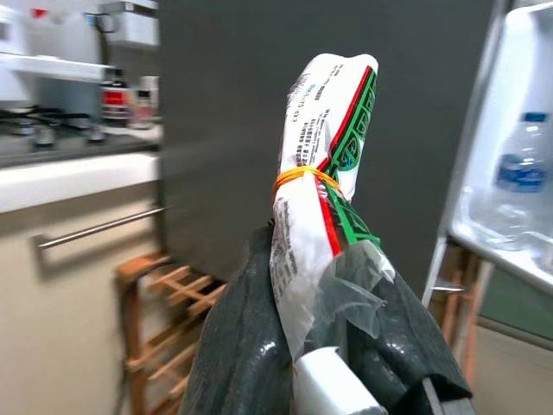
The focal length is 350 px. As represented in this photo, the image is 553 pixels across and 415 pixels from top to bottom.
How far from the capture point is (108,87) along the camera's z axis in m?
0.841

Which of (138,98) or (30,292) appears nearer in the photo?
(30,292)

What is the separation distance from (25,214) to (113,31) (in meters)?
0.699

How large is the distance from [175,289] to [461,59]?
0.455 metres

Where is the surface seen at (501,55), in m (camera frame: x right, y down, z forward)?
(0.195, -0.133, 0.306)

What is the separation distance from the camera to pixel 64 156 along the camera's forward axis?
0.491 metres

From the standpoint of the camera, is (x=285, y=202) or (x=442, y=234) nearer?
(x=285, y=202)

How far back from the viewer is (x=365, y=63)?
129mm

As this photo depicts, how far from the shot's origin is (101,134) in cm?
55.6

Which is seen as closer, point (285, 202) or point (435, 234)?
point (285, 202)

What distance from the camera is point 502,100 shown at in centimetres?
31.6

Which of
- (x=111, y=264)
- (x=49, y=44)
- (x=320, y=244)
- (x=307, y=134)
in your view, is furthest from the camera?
(x=49, y=44)

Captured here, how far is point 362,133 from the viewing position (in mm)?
115

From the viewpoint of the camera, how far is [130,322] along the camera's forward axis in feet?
1.901

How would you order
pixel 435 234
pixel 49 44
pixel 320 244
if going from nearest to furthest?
pixel 320 244 < pixel 435 234 < pixel 49 44

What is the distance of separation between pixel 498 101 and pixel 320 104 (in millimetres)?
284

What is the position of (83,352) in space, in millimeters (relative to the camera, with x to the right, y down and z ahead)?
(-303, 224, 543)

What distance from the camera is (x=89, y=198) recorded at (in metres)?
0.490

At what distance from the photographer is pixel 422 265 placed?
37.9cm

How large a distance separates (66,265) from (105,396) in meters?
0.274

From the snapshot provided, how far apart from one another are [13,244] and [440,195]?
0.490 metres

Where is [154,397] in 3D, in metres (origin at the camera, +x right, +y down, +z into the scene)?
(-0.244, 0.372, 0.687)
